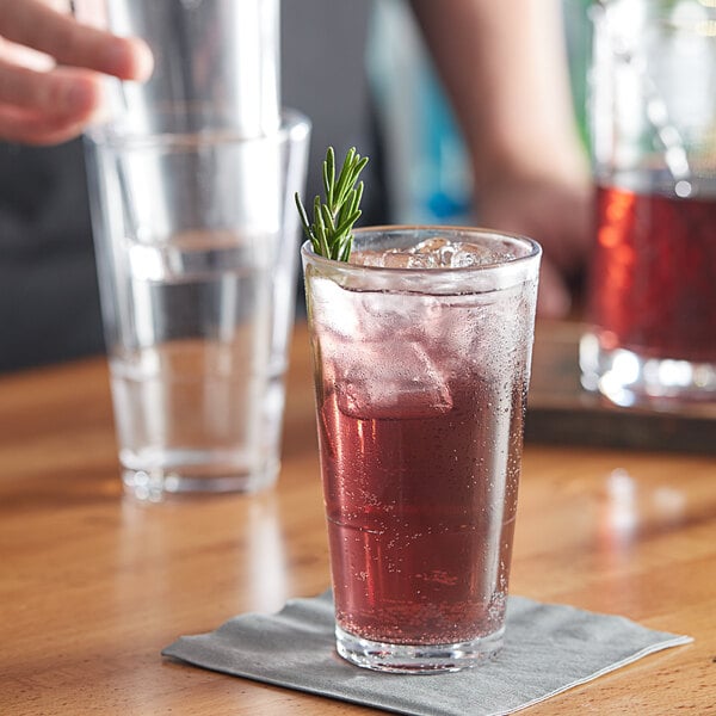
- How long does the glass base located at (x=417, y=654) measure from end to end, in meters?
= 0.059
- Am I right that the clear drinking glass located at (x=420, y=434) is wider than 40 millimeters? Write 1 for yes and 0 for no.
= 1
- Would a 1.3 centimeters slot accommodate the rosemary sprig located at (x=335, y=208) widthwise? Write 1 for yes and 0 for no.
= 0
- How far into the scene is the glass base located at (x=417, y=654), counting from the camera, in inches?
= 32.3
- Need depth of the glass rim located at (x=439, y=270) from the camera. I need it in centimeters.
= 79.0
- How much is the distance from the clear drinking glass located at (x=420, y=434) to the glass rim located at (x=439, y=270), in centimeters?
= 6.1
